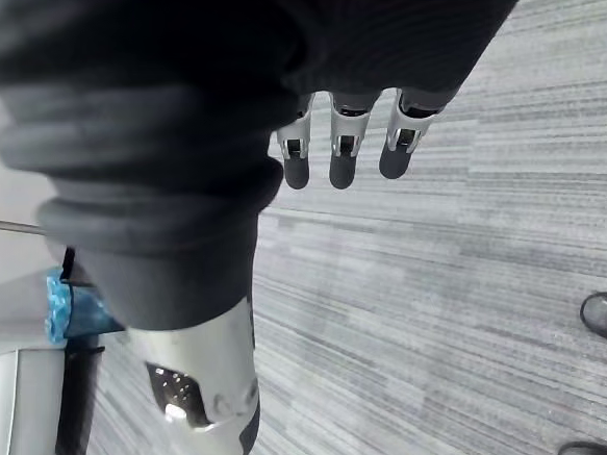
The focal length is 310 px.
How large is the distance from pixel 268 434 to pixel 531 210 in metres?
0.770

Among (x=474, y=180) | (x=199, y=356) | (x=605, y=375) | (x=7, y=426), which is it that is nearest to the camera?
(x=199, y=356)

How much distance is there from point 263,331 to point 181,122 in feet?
2.866

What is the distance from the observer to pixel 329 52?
66mm

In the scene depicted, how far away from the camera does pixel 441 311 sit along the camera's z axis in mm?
581

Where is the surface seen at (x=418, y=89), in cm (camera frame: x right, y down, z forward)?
(3.1, -3.7, 8.6)

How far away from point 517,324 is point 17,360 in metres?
1.722

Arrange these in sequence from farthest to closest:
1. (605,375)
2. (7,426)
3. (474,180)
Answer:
(7,426)
(474,180)
(605,375)

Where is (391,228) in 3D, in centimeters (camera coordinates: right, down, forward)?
(19.0, 0.2, 67.5)

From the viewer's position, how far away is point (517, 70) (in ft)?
1.902

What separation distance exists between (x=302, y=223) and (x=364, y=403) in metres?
0.450

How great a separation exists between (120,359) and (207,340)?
1651mm

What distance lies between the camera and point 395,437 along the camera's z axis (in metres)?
0.589

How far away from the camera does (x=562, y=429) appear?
44.8cm

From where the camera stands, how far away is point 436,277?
1.960ft

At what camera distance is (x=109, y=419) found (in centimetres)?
135.4

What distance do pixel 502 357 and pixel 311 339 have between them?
0.397 m

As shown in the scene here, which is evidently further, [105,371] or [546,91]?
[105,371]

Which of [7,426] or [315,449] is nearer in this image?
[315,449]

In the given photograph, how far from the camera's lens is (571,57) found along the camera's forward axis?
533mm

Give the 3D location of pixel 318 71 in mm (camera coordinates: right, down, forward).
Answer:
(3, -34, 70)

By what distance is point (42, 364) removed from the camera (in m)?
1.296
